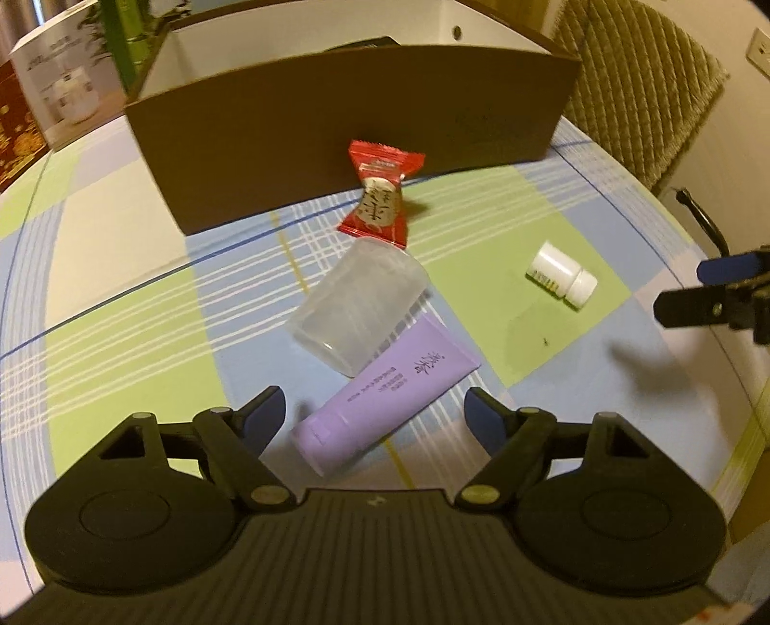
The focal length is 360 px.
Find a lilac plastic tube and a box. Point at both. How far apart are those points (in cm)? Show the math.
Lilac plastic tube: pixel (426, 361), depth ≈ 19.3 cm
Box: pixel (244, 120), depth ≈ 18.6 cm
Difference in the image plane ≈ 17.8 cm
Depth difference = 19.3 − 18.6 = 0.7 cm
Straight-line distance = √(difference in the image plane² + depth difference²) = √(17.8² + 0.7²) = 17.8 cm
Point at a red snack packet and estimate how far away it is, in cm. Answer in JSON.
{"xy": [380, 166], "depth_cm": 22.2}
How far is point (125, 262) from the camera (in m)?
0.232
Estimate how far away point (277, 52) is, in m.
0.340
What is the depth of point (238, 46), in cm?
31.4
